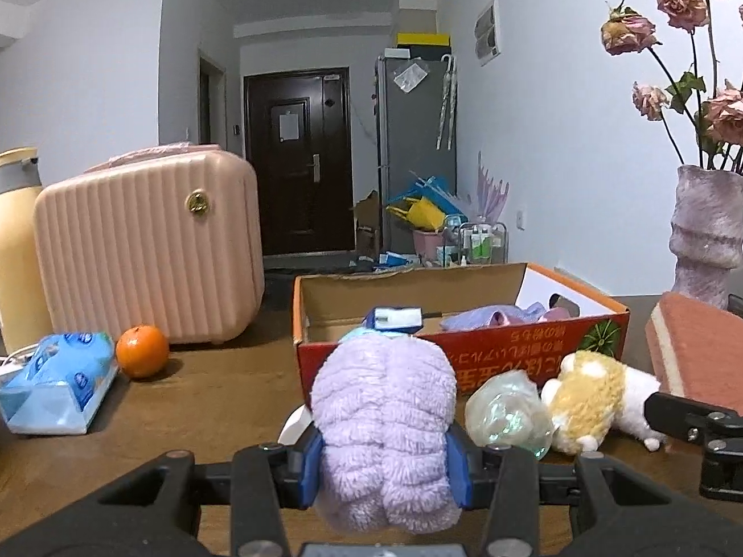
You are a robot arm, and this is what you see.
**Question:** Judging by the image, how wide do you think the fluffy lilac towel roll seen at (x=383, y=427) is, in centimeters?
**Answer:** about 4.1 cm

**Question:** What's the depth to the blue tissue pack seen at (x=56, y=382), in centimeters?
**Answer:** about 29.7 cm

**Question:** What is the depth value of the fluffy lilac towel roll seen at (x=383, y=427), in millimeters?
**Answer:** about 130 mm

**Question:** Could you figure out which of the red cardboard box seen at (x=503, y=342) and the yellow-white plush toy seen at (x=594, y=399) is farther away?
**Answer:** the red cardboard box

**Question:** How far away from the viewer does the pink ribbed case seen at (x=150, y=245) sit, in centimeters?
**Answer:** about 44.1 cm

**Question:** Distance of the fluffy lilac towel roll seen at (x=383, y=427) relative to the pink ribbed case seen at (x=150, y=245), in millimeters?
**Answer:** about 434 mm

